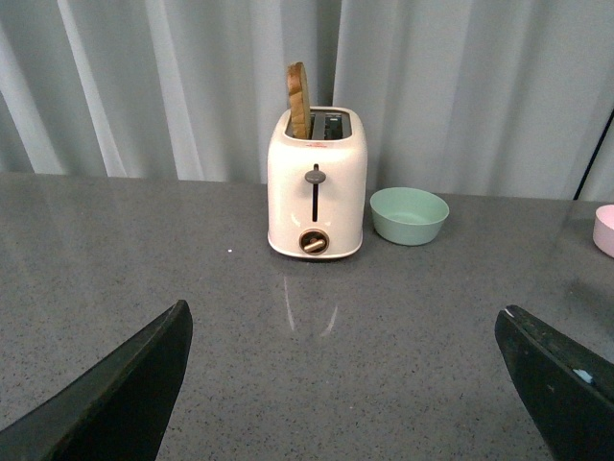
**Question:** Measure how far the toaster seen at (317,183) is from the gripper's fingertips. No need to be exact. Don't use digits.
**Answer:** Three hundred sixty-four millimetres.

